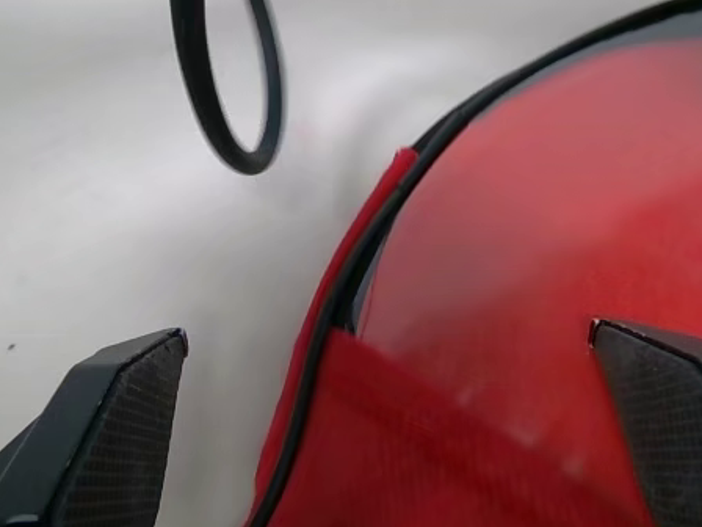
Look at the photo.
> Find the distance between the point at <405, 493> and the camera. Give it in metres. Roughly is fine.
approx. 0.10 m
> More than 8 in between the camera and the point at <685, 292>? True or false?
false
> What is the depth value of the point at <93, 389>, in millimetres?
approx. 71 mm
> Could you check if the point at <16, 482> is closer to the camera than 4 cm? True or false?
false
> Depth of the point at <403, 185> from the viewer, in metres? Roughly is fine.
approx. 0.13 m
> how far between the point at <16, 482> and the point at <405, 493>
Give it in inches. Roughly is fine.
approx. 2 in
